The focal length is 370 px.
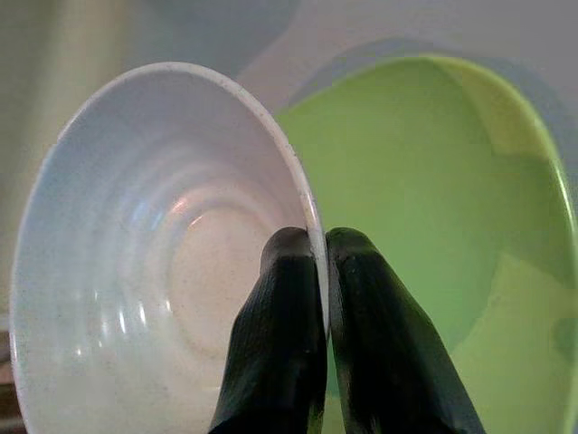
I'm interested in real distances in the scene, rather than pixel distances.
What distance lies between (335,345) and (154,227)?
0.13 metres

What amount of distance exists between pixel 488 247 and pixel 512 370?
0.04m

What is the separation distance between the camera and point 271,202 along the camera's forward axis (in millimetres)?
138

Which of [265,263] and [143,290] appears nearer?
[265,263]

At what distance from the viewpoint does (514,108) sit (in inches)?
4.98

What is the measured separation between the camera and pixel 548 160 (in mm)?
116

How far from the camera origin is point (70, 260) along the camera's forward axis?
0.18 meters

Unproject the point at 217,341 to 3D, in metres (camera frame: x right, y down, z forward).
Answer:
(-0.030, 0.053, 0.158)

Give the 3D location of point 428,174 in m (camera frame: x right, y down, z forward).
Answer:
(0.058, -0.018, 0.154)

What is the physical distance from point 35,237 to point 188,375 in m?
0.09

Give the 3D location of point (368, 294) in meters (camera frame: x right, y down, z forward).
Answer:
(0.015, 0.014, 0.068)

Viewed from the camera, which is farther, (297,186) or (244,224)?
(244,224)

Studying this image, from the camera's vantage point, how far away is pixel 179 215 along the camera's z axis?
17.2cm

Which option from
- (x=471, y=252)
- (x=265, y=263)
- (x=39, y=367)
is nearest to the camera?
(x=265, y=263)

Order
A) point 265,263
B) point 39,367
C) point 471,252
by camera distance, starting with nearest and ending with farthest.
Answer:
point 265,263, point 471,252, point 39,367

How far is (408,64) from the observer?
6.40 inches

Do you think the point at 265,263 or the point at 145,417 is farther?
the point at 145,417

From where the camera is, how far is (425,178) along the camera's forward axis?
0.15 meters

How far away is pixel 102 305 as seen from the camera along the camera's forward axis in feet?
0.58

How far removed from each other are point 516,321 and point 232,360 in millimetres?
100

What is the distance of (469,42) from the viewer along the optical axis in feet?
0.52

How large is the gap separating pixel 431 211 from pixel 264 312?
106 millimetres

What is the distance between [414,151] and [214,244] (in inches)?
3.75
